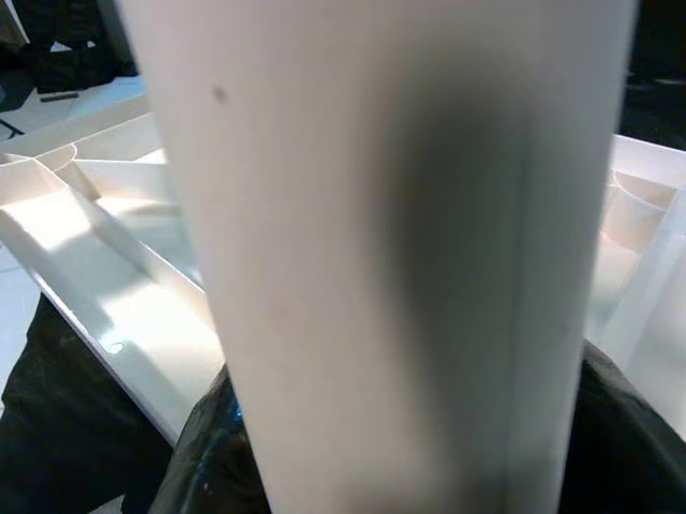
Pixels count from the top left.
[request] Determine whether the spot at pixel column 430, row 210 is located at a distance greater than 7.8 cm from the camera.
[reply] no
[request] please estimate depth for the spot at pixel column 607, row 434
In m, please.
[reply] around 0.061 m
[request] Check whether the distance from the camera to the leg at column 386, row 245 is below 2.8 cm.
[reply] no
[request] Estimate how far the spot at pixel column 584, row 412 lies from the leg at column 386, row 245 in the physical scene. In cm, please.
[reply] around 4.3 cm
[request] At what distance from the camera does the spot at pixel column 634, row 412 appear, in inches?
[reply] around 2.4 in
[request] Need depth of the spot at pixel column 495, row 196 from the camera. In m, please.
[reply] around 0.046 m
